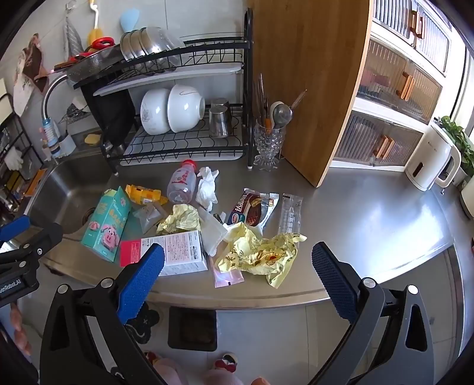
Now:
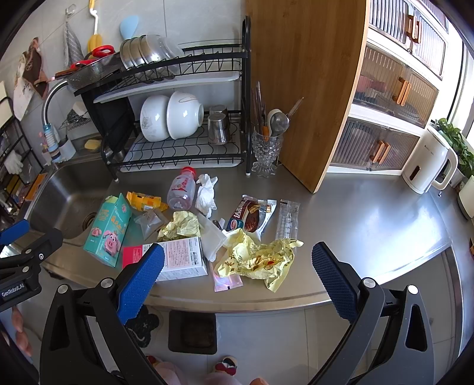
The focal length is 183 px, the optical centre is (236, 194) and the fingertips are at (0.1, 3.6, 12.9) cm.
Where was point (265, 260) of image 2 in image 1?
[267, 255]
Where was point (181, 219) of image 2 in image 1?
[181, 212]
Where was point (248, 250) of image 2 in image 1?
[249, 244]
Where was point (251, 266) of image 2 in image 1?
[253, 261]
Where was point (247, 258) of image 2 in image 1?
[248, 253]
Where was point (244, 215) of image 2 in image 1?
[246, 209]
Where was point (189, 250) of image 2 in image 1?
[189, 245]
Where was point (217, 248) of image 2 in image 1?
[218, 242]
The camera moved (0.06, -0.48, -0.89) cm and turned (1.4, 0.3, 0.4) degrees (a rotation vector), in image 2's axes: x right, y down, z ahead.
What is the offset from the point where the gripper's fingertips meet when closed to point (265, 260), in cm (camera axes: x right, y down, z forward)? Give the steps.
In image 1: (267, 255)
Lens distortion: small
Without the rotation = (267, 255) rotated by (-1.4, -0.3, -0.4) degrees = (267, 260)
Parallax in x = 267 - 265 = 2 px, too small to triangulate
Depth ≈ 28.6 cm
Right of the camera ≈ 4.9 cm
Down from the camera ≈ 10.9 cm
From the fingertips = (right, down, depth) - fingertips = (4.9, 10.9, 28.6) - (0.1, 3.6, 12.9) = (4.8, 7.3, 15.7) cm
Between the fingers? no
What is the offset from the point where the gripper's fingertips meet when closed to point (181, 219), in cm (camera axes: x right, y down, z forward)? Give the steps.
In image 1: (181, 212)
Lens distortion: small
Without the rotation = (181, 212) rotated by (-1.4, -0.3, -0.4) degrees = (180, 217)
Parallax in y = 217 - 219 = -2 px, too small to triangulate
Depth ≈ 33.2 cm
Right of the camera ≈ -10.4 cm
Down from the camera ≈ 4.6 cm
From the fingertips = (right, down, depth) - fingertips = (-10.4, 4.6, 33.2) - (0.1, 3.6, 12.9) = (-10.5, 1.0, 20.3) cm
Between the fingers? no
